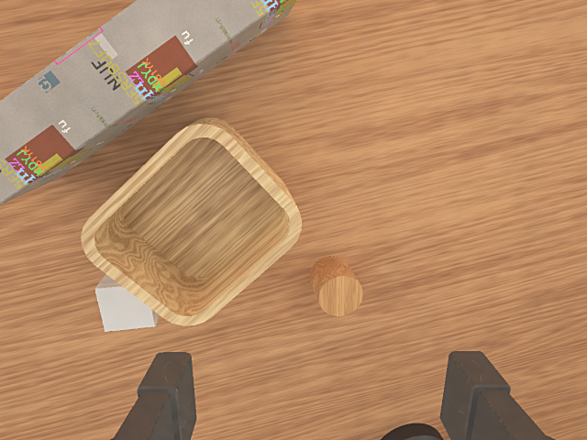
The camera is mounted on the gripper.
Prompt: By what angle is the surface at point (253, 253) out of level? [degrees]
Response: 90

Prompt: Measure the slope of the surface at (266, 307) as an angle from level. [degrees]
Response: 0

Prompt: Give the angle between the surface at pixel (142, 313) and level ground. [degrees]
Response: 0

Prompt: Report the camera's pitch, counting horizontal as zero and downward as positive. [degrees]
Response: 70

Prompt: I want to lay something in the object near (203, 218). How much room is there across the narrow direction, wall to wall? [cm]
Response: 9.2

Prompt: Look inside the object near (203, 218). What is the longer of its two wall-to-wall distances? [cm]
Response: 11.0

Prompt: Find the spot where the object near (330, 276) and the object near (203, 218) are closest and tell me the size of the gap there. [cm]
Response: 5.7

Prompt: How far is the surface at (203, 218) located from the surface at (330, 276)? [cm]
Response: 11.9

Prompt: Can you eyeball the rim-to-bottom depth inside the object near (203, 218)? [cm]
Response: 6.2

